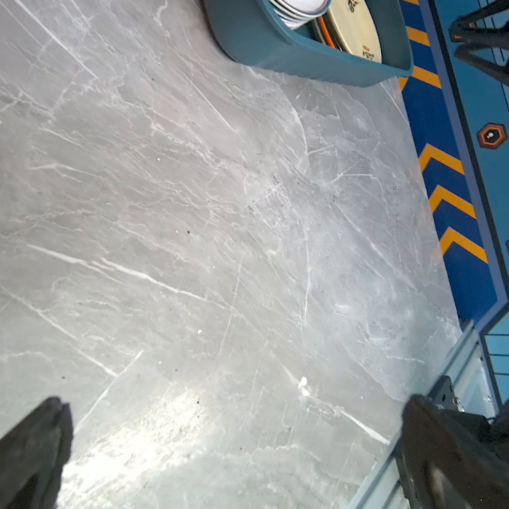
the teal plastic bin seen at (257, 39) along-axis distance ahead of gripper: 0.265 m
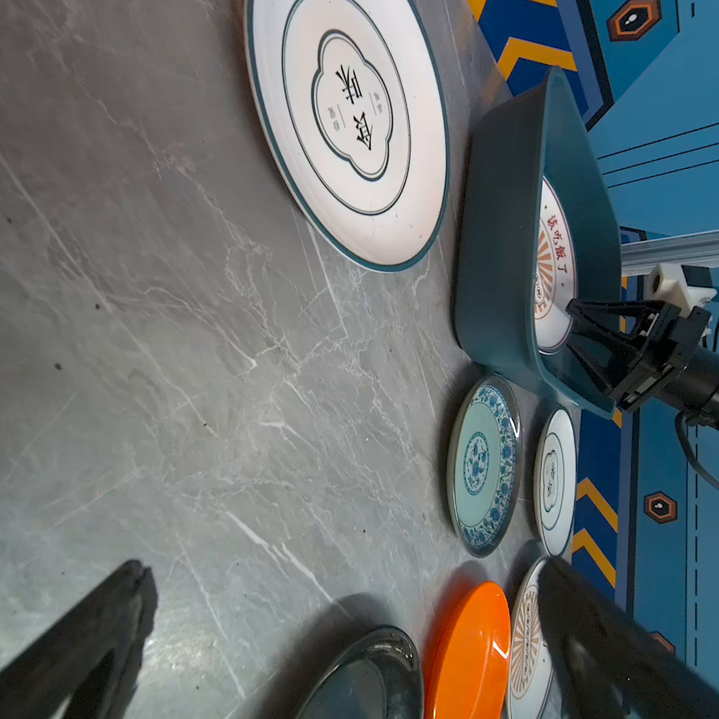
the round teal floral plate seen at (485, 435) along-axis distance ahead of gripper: 0.255 m
